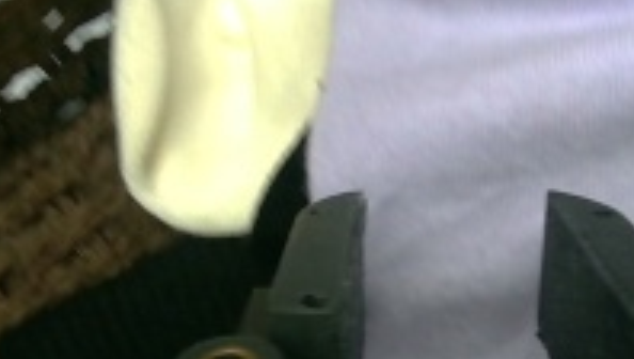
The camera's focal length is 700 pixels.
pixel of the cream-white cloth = (216, 68)
